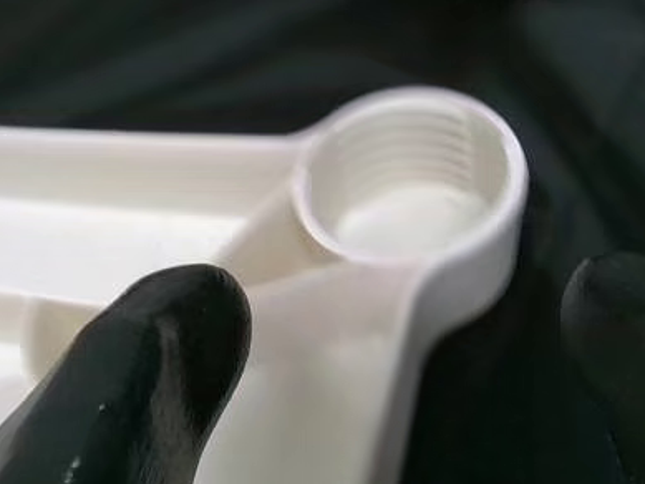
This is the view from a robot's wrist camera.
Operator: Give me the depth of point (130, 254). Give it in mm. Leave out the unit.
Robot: 183
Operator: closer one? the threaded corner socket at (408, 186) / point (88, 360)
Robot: point (88, 360)
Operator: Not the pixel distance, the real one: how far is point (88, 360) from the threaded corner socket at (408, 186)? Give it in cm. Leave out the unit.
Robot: 11.8
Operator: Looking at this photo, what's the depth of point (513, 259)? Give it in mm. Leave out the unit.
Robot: 155
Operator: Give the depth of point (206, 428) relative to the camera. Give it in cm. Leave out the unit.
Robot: 8.9
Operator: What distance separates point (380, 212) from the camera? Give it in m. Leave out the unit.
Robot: 0.172
